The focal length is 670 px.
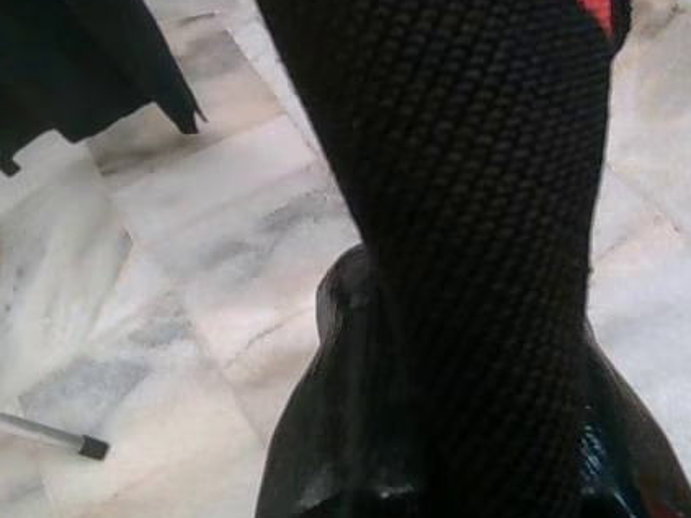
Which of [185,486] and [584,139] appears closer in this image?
[584,139]

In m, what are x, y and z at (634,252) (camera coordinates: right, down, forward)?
(0.372, -0.008, 0.839)

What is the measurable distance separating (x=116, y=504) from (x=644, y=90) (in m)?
0.908

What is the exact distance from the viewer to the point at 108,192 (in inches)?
42.56

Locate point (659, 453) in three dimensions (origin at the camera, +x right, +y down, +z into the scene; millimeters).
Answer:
(32, 20, 67)

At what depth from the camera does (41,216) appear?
1.096 metres

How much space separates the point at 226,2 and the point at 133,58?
0.409 m

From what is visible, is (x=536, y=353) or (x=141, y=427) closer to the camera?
(x=536, y=353)

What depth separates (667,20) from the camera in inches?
38.34

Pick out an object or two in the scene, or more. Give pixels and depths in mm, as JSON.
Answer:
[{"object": "knit fabric", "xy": [443, 149], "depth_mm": 52}]

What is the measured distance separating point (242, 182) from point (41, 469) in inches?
18.60

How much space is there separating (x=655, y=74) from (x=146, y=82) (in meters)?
0.721

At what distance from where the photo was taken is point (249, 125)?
106.3cm

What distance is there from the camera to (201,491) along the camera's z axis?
856mm

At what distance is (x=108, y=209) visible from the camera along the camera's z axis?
1.067 meters

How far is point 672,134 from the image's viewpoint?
35.22 inches

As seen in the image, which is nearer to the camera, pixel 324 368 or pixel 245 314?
pixel 324 368

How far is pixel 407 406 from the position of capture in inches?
2.46
